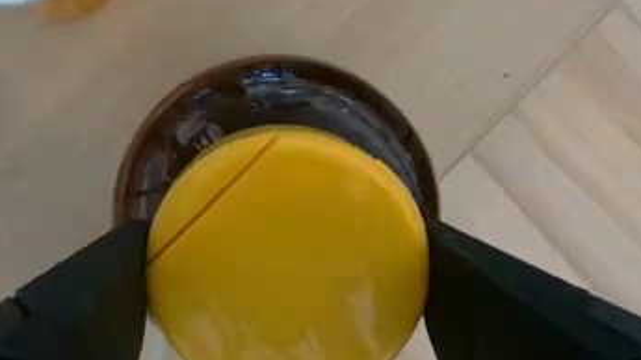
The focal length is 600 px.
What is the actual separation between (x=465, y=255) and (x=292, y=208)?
26 mm

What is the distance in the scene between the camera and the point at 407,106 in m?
0.240

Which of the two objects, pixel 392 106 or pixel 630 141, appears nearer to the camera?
pixel 392 106

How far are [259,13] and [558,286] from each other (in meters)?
0.169

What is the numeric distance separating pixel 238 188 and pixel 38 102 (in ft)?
0.517

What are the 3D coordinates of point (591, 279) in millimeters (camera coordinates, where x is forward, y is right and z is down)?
(311, 127, 47)

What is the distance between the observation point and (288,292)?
9.7 cm

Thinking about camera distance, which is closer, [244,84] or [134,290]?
[134,290]

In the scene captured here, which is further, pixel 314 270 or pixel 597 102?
pixel 597 102

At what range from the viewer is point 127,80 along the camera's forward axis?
220 mm

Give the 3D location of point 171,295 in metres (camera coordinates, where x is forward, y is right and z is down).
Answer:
(0.096, -0.024, 0.019)

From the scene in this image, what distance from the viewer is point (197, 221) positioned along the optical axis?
94mm

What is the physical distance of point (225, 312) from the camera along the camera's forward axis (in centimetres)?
9.7

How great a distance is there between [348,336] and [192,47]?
15.4 centimetres

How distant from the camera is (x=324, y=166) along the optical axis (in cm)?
9.4

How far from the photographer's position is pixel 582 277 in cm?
31.0

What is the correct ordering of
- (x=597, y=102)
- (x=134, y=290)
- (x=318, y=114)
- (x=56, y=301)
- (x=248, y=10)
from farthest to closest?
(x=597, y=102), (x=248, y=10), (x=318, y=114), (x=134, y=290), (x=56, y=301)

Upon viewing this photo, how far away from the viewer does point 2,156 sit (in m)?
0.216

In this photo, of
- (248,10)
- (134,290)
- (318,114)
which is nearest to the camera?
(134,290)

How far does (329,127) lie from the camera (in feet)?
0.376

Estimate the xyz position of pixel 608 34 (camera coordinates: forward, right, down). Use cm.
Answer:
(29.4, 13.1, -6.8)

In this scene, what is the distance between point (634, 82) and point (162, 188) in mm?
257

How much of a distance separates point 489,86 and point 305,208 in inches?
6.64
